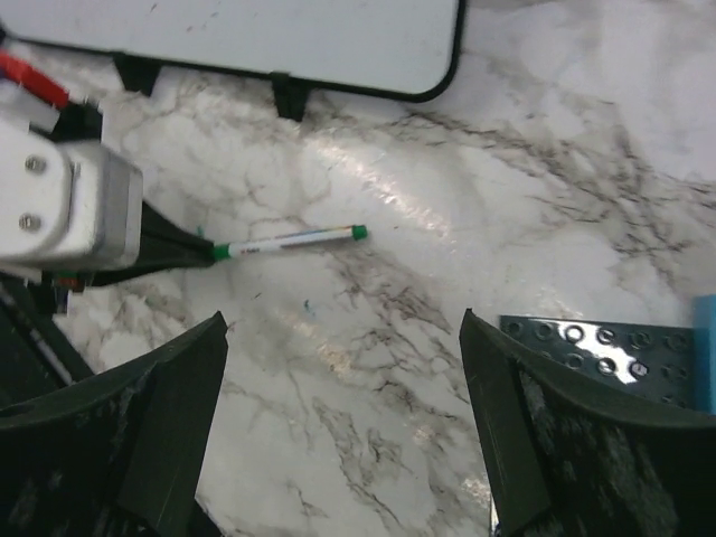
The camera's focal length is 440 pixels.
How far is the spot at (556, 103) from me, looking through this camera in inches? That's 10.5 in.
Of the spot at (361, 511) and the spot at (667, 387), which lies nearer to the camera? The spot at (667, 387) is the nearer one.
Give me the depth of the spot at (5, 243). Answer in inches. 5.6 in or so.
